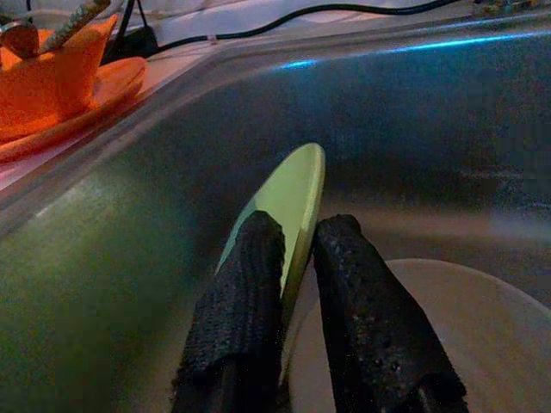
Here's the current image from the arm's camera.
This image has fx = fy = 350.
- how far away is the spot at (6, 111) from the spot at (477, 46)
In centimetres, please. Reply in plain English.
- I get 33.1 centimetres.
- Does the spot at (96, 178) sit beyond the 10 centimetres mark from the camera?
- yes
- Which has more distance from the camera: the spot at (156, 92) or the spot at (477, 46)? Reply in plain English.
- The spot at (156, 92) is more distant.
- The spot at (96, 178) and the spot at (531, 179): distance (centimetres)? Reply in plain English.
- Around 30.9 centimetres, point to point.
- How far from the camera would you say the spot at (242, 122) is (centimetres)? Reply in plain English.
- It's roughly 29.0 centimetres from the lens.
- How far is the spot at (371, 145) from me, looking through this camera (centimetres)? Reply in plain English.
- Its depth is about 29.2 centimetres.
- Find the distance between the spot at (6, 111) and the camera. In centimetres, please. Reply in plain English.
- It's about 24.9 centimetres away.
